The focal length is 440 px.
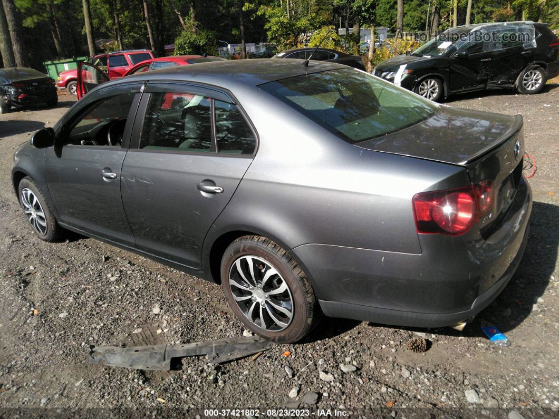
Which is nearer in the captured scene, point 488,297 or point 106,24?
point 488,297

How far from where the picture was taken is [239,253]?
115 inches

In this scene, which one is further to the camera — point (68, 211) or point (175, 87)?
point (68, 211)

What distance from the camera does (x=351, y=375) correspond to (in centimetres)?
268

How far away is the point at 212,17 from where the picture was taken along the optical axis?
49.3 m

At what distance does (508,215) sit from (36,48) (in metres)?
48.9

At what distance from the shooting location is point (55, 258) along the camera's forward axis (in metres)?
4.52

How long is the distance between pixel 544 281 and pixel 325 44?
18.5 metres

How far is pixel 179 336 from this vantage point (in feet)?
10.5

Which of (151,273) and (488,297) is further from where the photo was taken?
(151,273)

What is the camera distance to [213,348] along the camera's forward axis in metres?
3.00

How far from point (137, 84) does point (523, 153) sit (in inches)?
114

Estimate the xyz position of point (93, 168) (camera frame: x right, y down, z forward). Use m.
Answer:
(-1.57, -0.35, 3.75)

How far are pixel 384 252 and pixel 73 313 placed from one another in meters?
2.60

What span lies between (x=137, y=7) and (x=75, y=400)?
42.0 metres

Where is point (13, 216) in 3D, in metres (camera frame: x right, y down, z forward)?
(-3.42, 0.09, 5.72)

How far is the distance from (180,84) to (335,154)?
143 centimetres

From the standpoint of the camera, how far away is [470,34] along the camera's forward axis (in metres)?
10.7

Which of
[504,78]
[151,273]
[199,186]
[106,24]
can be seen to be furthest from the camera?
[106,24]

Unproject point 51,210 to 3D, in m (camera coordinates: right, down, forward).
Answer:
(-2.30, 0.01, 4.49)

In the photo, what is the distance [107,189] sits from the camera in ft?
12.0

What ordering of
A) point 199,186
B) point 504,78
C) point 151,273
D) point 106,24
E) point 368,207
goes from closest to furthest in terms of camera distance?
1. point 368,207
2. point 199,186
3. point 151,273
4. point 504,78
5. point 106,24

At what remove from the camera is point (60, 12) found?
131 feet
